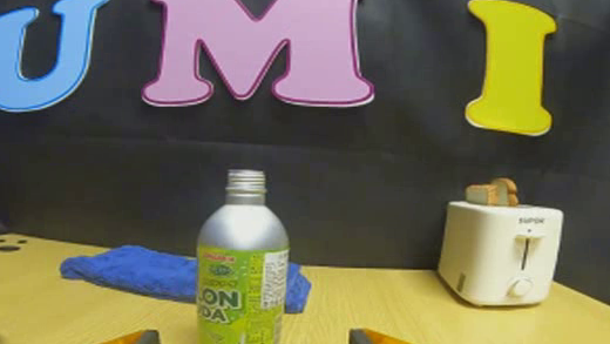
(1) How far does the toaster seen at column 500, row 250 lie from the point of view of this shot?
Solution: 39.5 centimetres.
(2) What is the distance between the camera and the surface at column 286, row 72?
Solution: 52.6 centimetres.
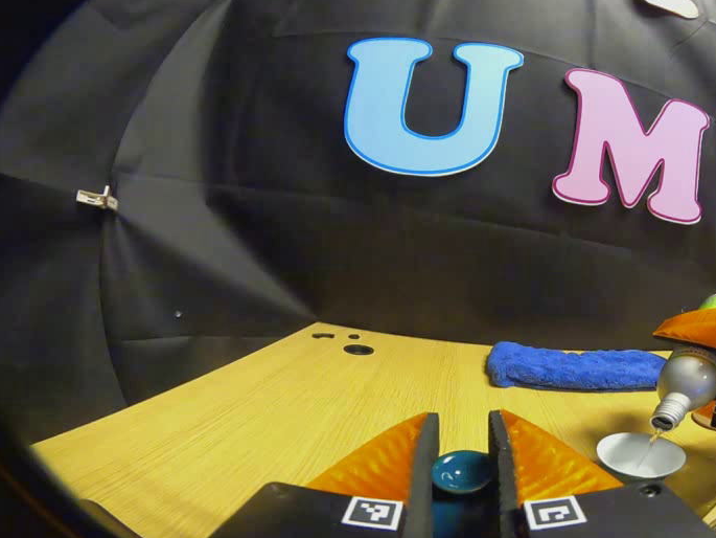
(3) How far does the folded blue towel seen at column 574, row 366 lie from the point of view of this shot?
Solution: 45.2 centimetres.
(4) What is the distance between the camera and the dark teal teacup lid seen at column 463, row 471?
Solution: 9.8 centimetres.
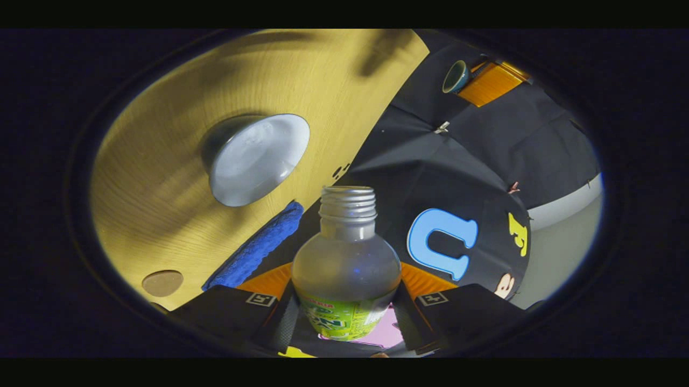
(5) How far does the bottle seen at column 346, row 258 lie from the point of view of this shot?
Solution: 8.2 centimetres.
(6) What is the distance between the camera and the surface at column 470, row 231?
Solution: 47.7 centimetres.
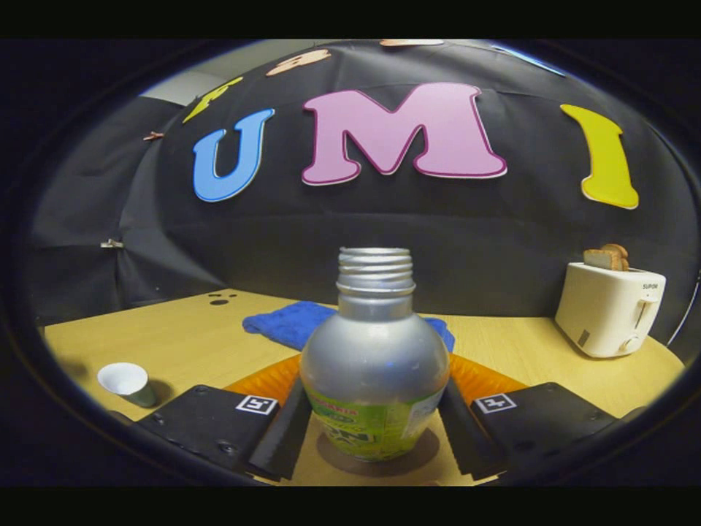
(7) How far does the surface at column 410, row 180 lie from the point of view of this shot?
Solution: 33.1 centimetres.
(8) What is the distance between the camera and the upright bottle seen at column 372, row 364?
Solution: 7.2 centimetres.
